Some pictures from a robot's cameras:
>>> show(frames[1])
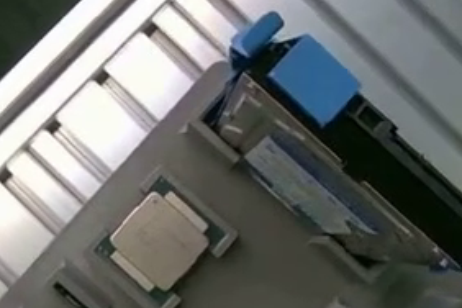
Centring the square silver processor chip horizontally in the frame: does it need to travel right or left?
right
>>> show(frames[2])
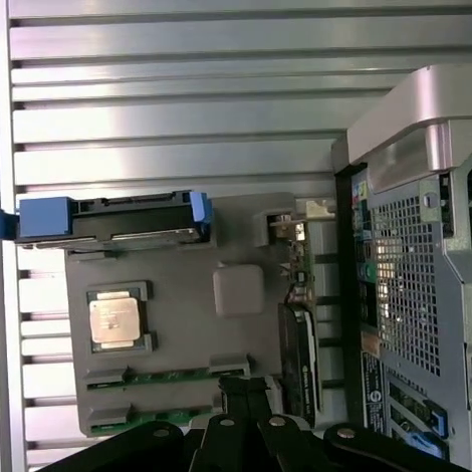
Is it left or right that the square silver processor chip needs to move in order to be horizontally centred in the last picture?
right
